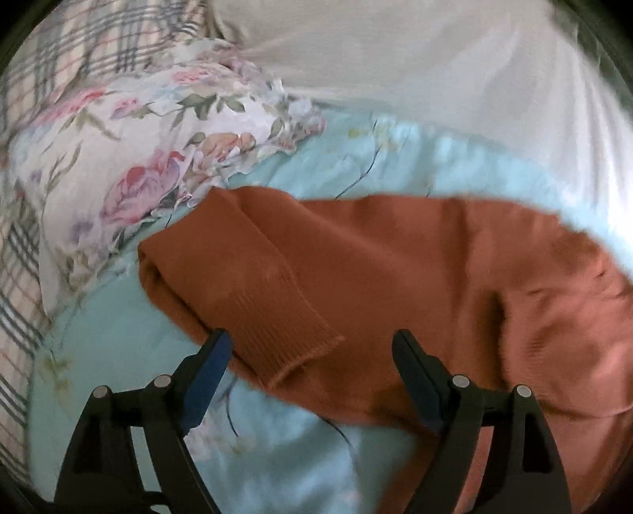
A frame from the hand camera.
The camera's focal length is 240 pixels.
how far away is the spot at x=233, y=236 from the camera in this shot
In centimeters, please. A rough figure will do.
It's 19 centimeters away.
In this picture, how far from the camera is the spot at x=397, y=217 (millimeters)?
Approximately 191 millimeters.
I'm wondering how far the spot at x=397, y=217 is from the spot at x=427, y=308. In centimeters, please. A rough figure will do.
roughly 8 centimeters
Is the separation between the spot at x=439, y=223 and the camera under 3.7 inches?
no
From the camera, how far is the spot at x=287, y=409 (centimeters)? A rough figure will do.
Maybe 12 centimeters.
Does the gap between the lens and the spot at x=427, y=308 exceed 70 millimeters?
yes
